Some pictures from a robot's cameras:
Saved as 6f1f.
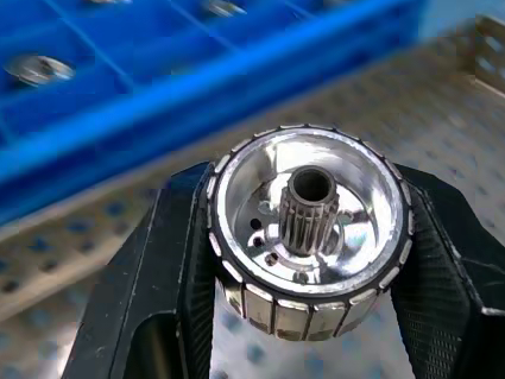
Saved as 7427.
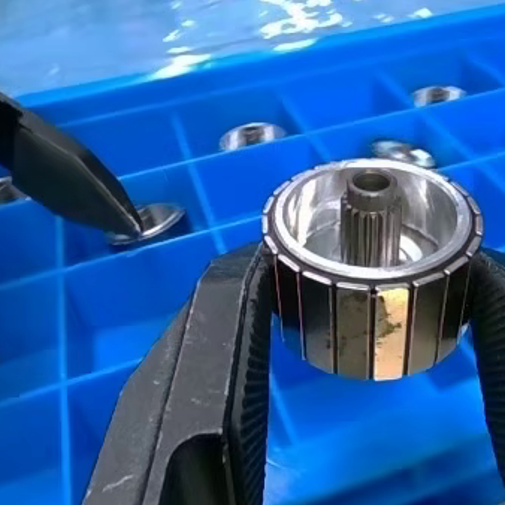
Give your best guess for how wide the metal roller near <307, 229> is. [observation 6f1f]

The physical width of the metal roller near <307, 229> comes out to 3.1 cm.

